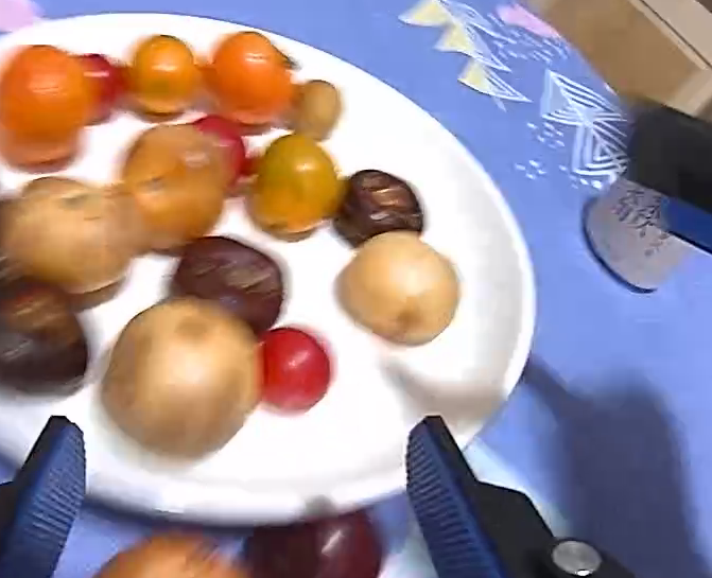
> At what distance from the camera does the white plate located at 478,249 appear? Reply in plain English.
I'd say 28.0 cm.
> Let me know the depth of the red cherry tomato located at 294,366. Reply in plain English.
Approximately 19.8 cm.
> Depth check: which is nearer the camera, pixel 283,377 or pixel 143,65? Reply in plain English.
Pixel 283,377 is nearer the lens.
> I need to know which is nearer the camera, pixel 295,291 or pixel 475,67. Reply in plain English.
Pixel 295,291 is closest.
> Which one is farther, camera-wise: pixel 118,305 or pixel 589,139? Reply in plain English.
Pixel 589,139, by depth.
